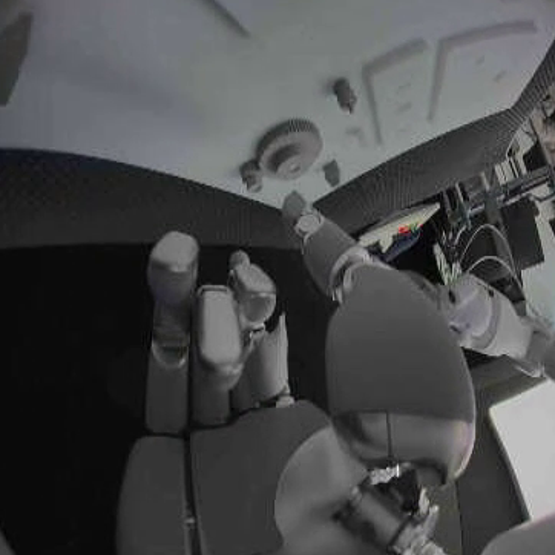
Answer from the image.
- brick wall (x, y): can't see any brick wall
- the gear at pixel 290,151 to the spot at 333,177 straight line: 82 millimetres
